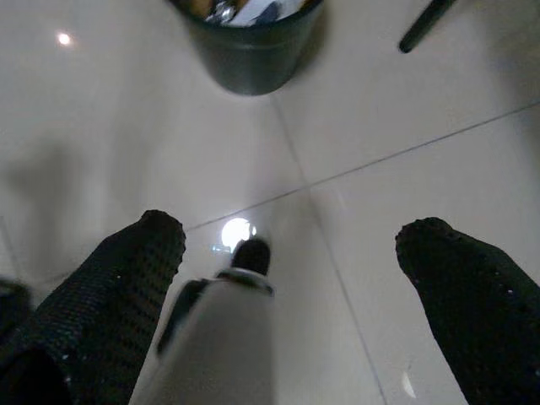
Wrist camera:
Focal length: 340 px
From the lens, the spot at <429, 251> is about 8.8 centimetres away.
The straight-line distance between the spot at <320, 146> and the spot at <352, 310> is 30.8 centimetres.
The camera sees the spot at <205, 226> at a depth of 62.6 centimetres.
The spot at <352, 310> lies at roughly 62.9 centimetres from the camera.
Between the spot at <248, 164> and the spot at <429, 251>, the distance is 55.4 centimetres.
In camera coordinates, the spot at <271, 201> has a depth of 62.9 centimetres.
